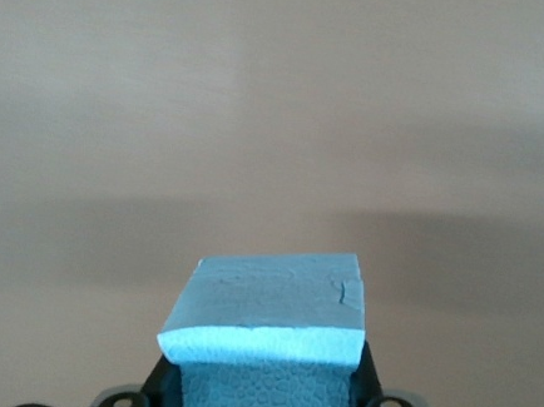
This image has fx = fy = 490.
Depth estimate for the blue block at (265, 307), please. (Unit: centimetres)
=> 14.6
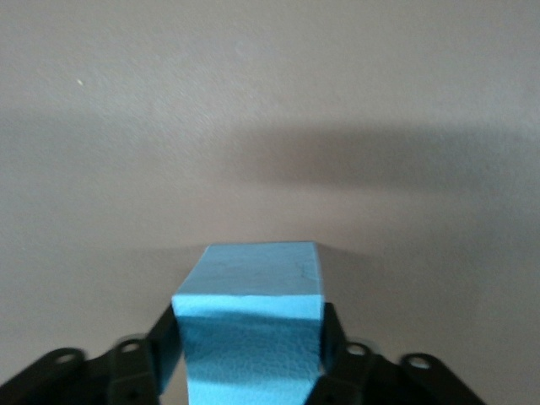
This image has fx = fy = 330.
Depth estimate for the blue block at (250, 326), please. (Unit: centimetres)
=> 13.1
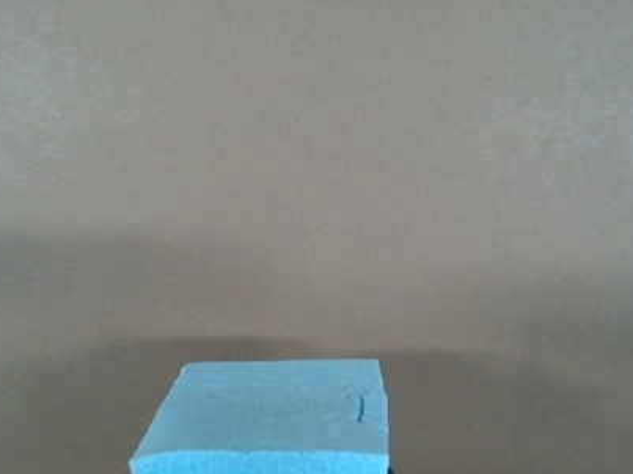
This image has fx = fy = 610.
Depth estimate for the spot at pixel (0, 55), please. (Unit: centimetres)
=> 24.2
